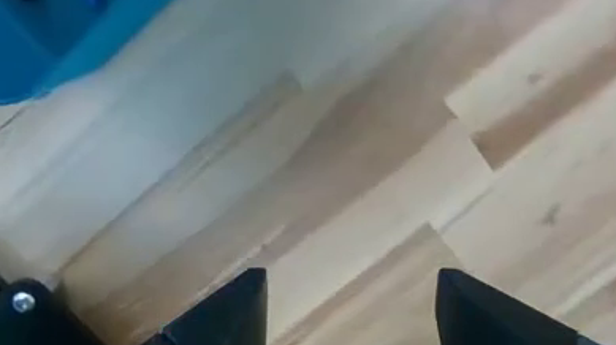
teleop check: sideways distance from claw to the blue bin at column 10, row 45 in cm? 14.1 centimetres to the left
